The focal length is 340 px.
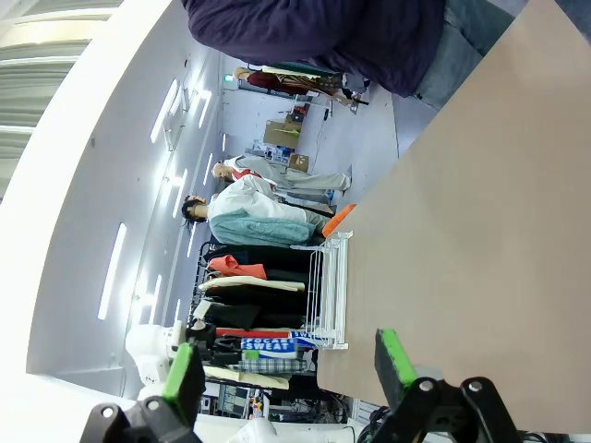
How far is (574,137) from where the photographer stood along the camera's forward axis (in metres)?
0.264

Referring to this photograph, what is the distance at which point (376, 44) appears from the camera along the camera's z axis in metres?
0.624

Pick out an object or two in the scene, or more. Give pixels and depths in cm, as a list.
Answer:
- person [369,37]: 61.5 cm

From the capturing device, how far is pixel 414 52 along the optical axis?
0.622 meters
